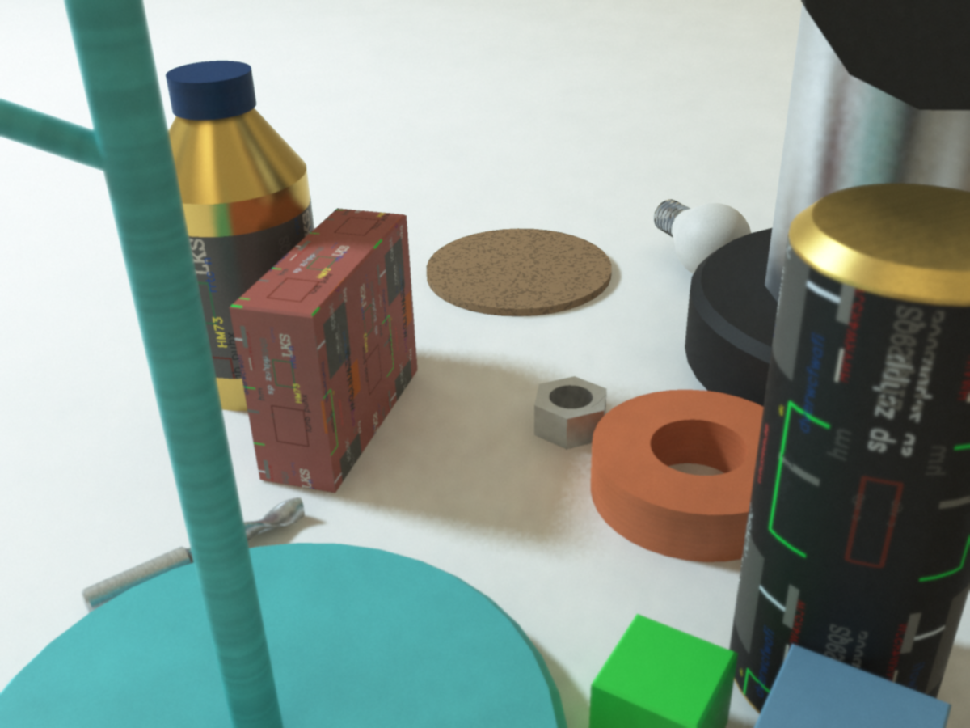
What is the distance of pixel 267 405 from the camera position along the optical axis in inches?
13.22

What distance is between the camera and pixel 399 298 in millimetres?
384

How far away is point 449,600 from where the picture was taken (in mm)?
283

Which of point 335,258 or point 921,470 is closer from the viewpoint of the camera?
point 921,470

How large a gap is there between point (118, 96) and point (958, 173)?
272 millimetres

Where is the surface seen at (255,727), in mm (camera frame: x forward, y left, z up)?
(233, 53, -84)

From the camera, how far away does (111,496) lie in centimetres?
35.0

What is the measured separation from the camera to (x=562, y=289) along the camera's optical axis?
469mm

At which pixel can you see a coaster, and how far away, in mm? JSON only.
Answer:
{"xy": [519, 272], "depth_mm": 486}

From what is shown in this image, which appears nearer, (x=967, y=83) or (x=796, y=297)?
(x=796, y=297)

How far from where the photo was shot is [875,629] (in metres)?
0.227

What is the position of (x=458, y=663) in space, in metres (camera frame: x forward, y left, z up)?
(0.263, 0.007, -0.079)

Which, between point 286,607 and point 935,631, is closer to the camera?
point 935,631

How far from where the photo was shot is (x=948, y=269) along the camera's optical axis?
0.608ft

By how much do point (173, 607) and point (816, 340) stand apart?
190 millimetres

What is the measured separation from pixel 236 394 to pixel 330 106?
16.06 inches

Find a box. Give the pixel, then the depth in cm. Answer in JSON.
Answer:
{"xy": [326, 347], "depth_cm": 32.5}

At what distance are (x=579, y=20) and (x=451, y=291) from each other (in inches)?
23.12

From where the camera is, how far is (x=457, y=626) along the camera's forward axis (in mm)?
274
